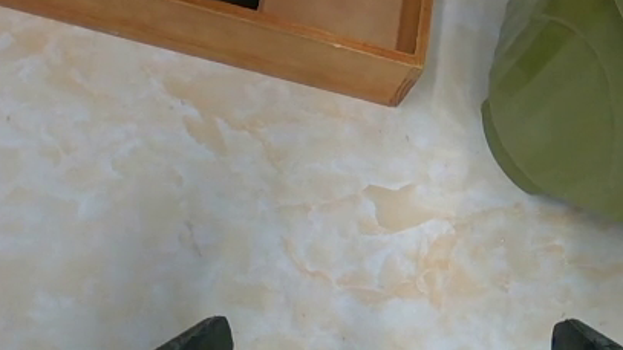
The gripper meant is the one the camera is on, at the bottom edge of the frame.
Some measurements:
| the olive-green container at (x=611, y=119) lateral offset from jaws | Right 9.7 centimeters. |
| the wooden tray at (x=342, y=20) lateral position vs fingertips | Left 3.2 centimeters. |
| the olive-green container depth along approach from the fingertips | 13.8 centimeters. |
